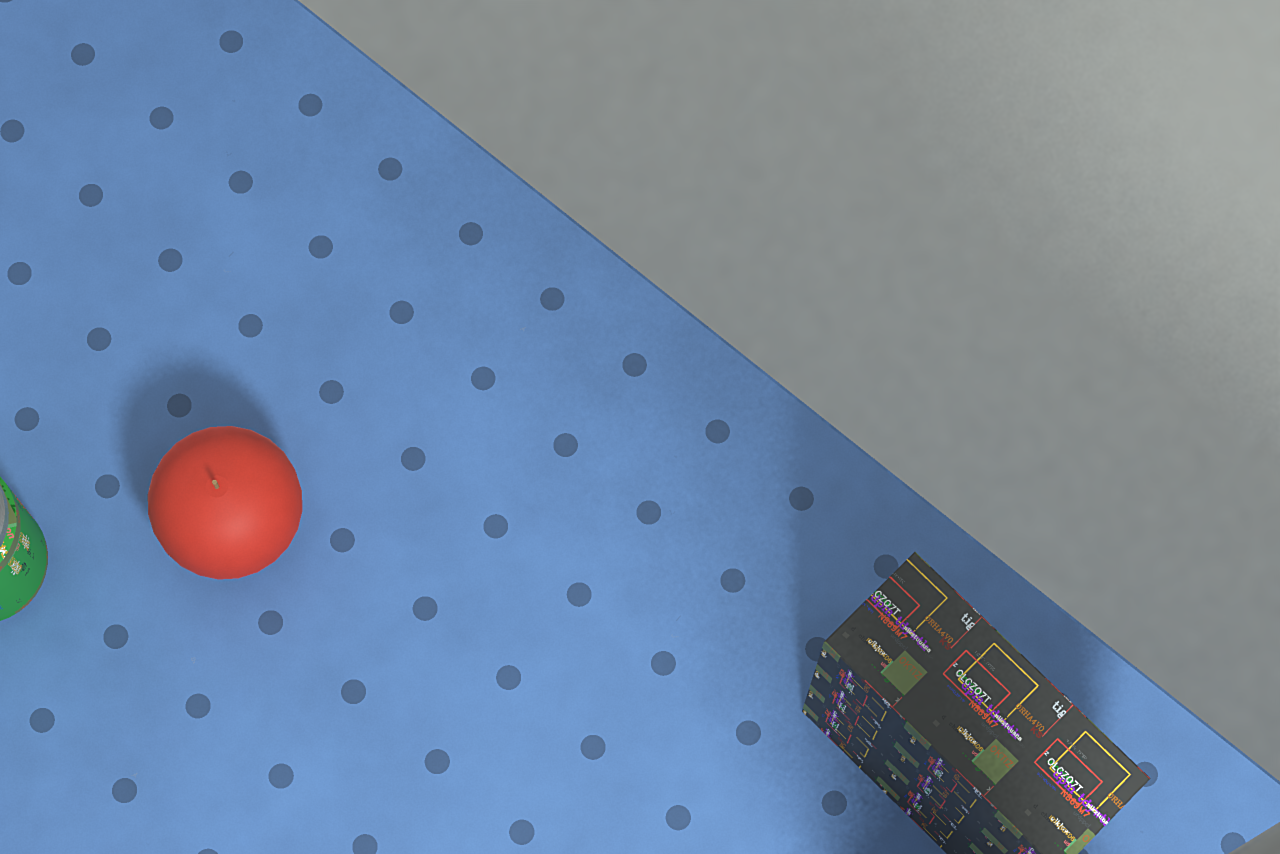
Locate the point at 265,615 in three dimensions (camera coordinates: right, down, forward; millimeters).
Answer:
(-202, 102, 1810)

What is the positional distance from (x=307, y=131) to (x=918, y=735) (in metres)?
0.53

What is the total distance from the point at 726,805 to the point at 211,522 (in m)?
0.31

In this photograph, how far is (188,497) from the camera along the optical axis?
1750mm

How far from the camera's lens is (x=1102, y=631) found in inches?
99.43

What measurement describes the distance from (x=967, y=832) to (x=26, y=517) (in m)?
0.52

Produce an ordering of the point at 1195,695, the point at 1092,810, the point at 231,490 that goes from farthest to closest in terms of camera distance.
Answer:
the point at 1195,695
the point at 231,490
the point at 1092,810

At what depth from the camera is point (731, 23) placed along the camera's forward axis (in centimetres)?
264.3

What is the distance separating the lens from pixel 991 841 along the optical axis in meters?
1.65

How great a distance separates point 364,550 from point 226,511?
0.10m

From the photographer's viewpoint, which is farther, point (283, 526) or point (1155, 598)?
point (1155, 598)

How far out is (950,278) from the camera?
259.3 centimetres

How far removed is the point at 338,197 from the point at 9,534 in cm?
28.5

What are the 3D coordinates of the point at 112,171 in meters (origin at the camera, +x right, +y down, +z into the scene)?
(-0.295, -0.143, 1.871)

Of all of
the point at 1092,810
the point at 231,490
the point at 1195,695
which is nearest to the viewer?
the point at 1092,810

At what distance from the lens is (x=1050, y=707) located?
159.0cm

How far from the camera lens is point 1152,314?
2.59m

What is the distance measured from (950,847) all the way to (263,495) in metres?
0.41

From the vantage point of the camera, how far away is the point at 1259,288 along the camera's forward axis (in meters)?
2.59

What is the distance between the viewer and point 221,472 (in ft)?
5.75

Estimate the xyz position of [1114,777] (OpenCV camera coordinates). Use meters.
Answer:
(0.224, 0.166, 1.582)

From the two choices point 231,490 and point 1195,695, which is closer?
point 231,490

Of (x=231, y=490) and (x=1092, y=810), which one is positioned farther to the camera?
(x=231, y=490)
